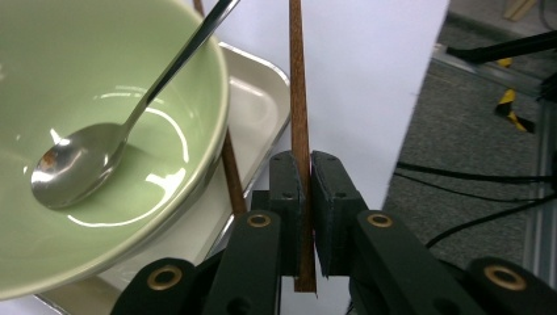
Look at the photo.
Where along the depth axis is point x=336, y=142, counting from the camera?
6.5 inches.

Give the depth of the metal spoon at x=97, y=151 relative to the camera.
5.0 inches.

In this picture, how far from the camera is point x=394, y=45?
7.9 inches.

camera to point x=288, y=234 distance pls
3.1 inches.

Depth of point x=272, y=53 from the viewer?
7.6 inches.

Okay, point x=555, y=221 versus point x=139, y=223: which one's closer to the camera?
Point x=139, y=223.

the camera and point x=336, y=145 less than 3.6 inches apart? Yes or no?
No.

